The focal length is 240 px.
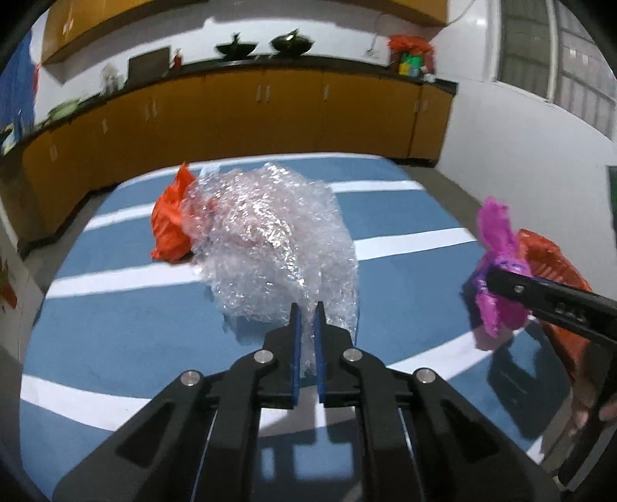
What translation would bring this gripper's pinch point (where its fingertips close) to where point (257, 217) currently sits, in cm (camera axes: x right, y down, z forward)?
(-2.8, -5.4, 0.1)

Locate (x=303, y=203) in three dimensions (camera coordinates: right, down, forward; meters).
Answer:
(-0.003, -0.030, 0.141)

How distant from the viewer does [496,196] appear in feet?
4.248

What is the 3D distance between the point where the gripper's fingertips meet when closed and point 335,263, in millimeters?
33

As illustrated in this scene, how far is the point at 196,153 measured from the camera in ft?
4.614

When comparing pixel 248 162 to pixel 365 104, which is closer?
pixel 248 162

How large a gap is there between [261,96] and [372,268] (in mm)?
1497

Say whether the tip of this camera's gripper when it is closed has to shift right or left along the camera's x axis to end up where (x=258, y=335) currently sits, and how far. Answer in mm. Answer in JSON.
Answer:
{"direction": "left", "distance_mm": 36}

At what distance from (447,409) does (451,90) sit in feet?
7.397

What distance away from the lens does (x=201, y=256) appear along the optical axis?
0.137 m

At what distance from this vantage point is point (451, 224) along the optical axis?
0.952ft

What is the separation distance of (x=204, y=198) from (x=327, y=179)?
0.253 m

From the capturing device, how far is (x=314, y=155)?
44.0cm

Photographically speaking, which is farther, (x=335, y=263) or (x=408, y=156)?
(x=408, y=156)

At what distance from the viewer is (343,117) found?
4.829 ft

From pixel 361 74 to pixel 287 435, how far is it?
5.890 feet

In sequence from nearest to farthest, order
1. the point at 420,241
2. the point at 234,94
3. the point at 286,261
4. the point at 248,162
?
the point at 286,261
the point at 420,241
the point at 248,162
the point at 234,94

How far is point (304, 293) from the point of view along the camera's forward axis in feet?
0.390

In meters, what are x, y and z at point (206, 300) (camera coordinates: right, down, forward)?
(-0.084, 0.040, 0.182)

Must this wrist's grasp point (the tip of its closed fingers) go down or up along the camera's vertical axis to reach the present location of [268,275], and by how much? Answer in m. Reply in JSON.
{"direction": "up", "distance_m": 0.023}

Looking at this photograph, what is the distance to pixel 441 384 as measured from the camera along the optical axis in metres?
0.058

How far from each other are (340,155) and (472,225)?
1.255 metres

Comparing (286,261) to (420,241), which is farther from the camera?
(420,241)

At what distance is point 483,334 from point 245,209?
22.1cm

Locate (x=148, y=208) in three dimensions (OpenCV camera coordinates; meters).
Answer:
(-0.233, -0.064, 0.285)

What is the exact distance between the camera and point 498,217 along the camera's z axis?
12.9 centimetres

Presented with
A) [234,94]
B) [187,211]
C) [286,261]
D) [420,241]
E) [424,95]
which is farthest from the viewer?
[424,95]
